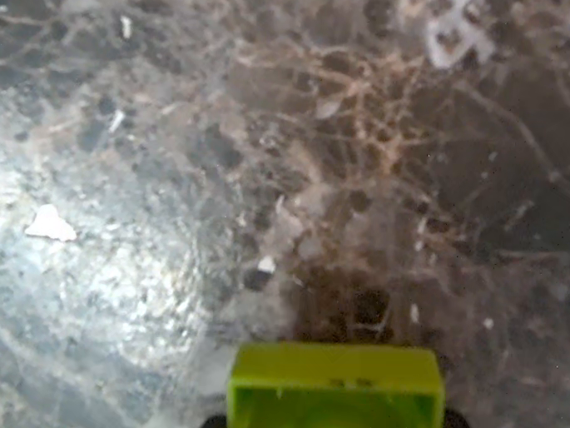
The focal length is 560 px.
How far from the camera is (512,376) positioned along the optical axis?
0.11 m

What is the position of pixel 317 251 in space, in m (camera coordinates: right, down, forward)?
(0.006, 0.006, 0.101)

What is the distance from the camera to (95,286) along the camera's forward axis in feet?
0.35

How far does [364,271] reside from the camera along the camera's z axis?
10.2 cm

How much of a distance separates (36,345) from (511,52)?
0.321ft

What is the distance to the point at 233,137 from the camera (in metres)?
0.10

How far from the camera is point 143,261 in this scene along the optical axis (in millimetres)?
105

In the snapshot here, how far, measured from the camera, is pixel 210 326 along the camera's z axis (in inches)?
4.25

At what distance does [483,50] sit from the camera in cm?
8.8

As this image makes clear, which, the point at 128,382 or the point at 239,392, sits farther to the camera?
the point at 128,382

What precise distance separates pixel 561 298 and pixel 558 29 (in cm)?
4.5

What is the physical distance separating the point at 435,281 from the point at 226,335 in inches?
1.53

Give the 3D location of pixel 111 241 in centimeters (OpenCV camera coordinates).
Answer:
(-3.0, 0.4, 10.4)

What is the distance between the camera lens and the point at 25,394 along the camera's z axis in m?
0.12

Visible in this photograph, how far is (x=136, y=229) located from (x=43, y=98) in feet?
0.09

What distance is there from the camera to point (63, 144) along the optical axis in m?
0.10

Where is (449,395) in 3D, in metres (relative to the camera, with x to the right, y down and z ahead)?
(0.031, 0.030, 0.108)

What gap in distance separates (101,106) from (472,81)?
0.06m

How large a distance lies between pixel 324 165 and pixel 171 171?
0.03 metres

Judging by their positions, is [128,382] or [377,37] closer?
[377,37]
